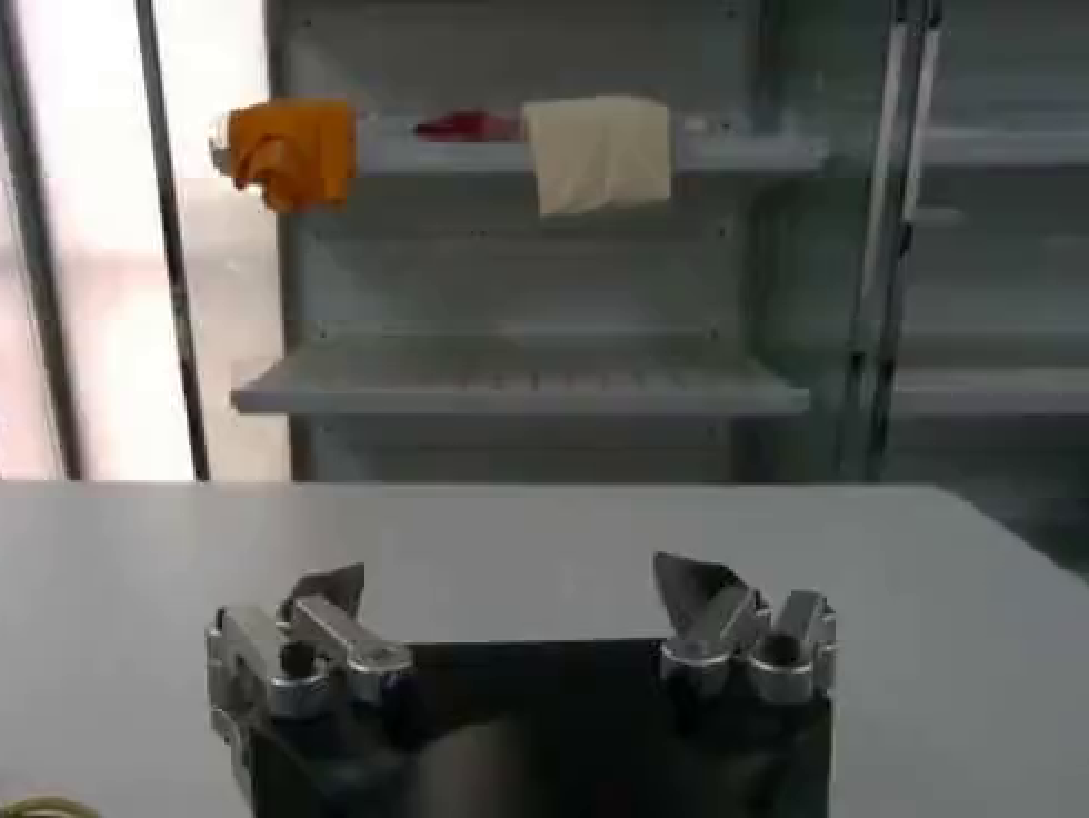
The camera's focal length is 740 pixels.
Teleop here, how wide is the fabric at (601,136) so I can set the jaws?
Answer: ~19.2 cm.
